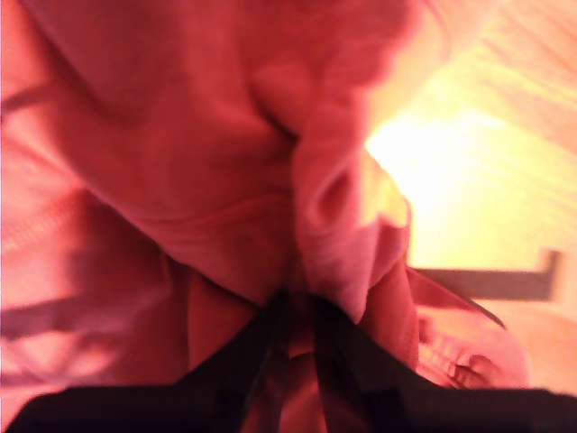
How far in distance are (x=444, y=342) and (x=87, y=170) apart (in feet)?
0.399

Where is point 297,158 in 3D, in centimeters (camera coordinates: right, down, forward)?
(0.1, -1.5, 10.5)

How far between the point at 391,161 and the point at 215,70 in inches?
2.27

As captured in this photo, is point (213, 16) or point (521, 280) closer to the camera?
point (213, 16)

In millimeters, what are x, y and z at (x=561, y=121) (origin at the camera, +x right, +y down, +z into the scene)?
(77, -28, 119)

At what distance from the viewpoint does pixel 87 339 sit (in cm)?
13.0

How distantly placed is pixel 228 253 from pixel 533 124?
96 millimetres

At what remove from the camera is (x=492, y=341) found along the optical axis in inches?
5.38

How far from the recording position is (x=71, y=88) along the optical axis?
0.110 meters

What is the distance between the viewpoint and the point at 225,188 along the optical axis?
114 mm

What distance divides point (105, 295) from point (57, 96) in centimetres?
5.9

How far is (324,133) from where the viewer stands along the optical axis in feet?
0.333

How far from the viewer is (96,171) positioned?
112mm

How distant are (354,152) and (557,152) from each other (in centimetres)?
6.6

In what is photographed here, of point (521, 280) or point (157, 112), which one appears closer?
point (157, 112)

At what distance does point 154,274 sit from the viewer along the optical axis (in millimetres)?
129

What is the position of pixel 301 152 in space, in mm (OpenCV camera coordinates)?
(2, -16, 104)

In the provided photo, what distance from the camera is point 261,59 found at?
0.108 m

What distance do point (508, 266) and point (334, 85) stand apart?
83 mm

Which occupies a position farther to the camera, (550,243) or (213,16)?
(550,243)

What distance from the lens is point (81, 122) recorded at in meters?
0.111
